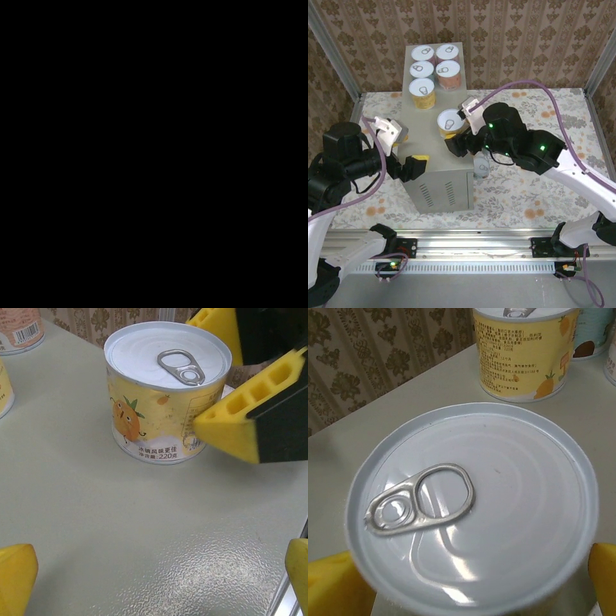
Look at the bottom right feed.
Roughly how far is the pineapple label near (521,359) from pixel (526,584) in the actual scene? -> 145 millimeters.
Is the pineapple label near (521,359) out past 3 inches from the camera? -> Yes.
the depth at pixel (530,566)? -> 66 millimeters.
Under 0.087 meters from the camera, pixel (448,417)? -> No.
